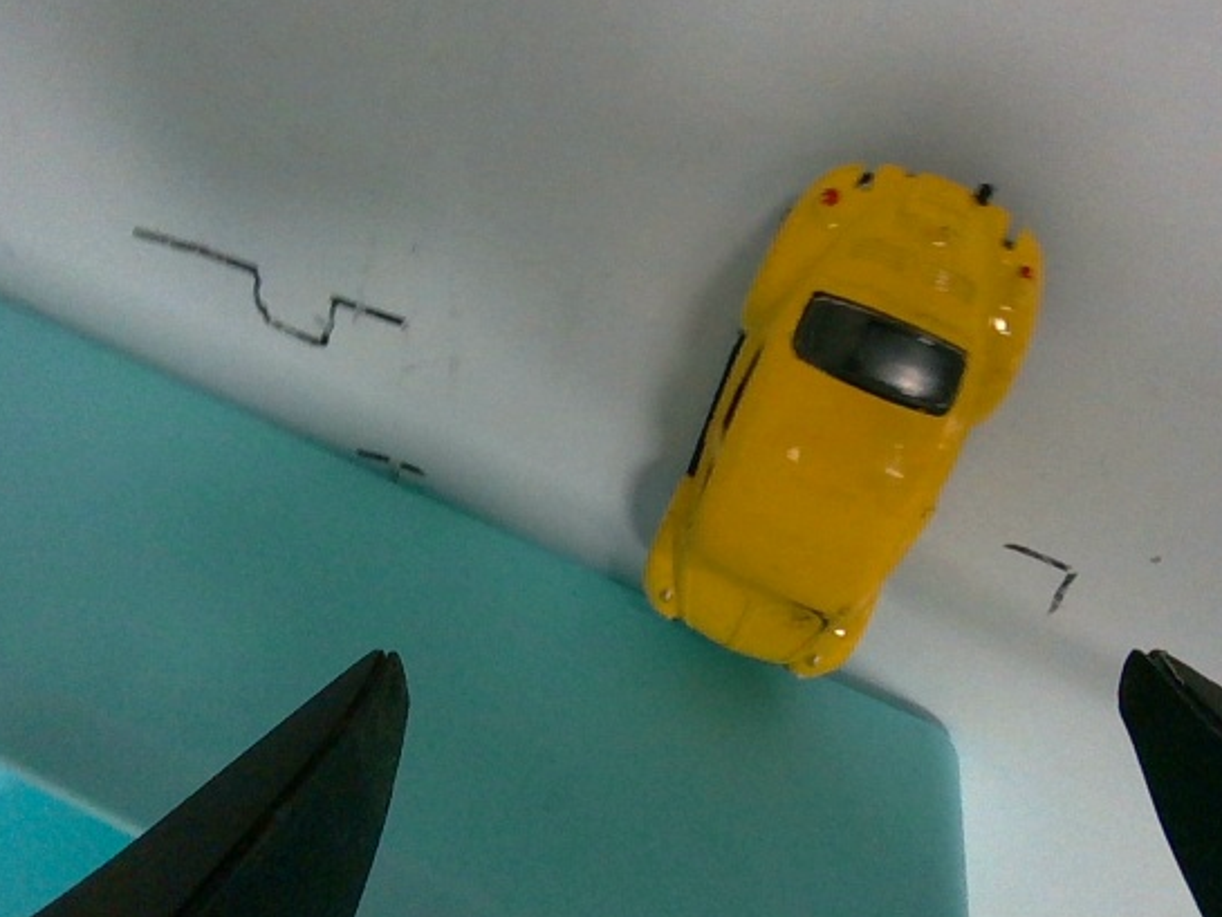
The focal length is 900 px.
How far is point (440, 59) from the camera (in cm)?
16.9
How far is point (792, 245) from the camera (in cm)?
14.6
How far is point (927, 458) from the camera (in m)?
0.14
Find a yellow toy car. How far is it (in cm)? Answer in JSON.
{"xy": [850, 424], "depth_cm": 14.1}
